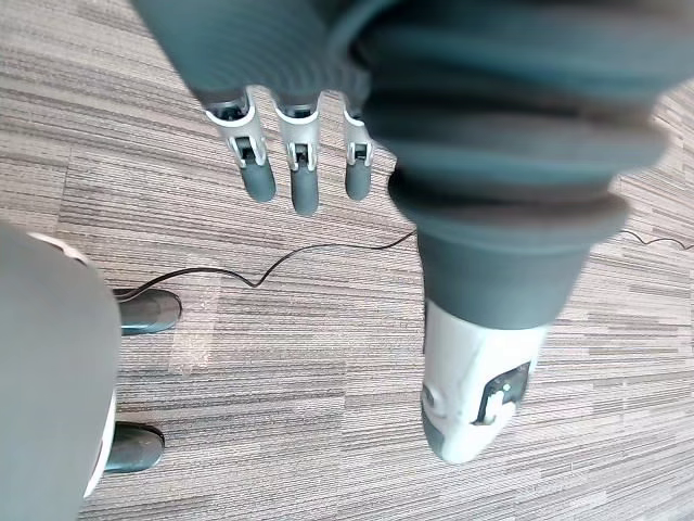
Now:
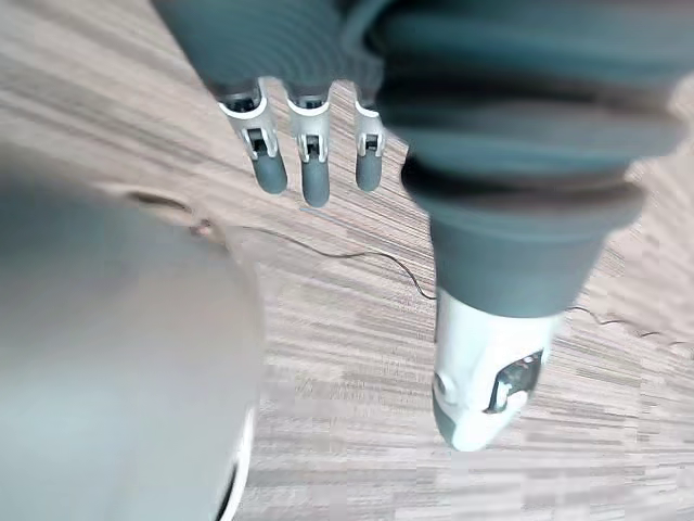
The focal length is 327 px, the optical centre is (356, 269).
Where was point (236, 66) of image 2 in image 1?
on the gripper
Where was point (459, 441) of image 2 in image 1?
moved
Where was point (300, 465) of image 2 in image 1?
[401, 390]
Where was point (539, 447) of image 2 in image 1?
[601, 360]
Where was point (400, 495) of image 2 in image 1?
hidden
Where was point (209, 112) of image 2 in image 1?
hidden
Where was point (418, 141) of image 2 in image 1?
on the gripper
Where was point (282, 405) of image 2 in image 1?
[378, 342]
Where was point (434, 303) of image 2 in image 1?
hidden
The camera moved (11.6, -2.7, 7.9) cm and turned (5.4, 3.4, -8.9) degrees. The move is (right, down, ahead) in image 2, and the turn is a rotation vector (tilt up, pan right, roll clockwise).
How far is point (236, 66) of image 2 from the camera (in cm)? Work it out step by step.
Match in image 1: it moves with the camera, so can't triangulate
Depth ≈ 7.6 cm
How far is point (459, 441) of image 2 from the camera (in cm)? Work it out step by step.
Match in image 1: it moved, so can't triangulate
Depth ≈ 16.9 cm
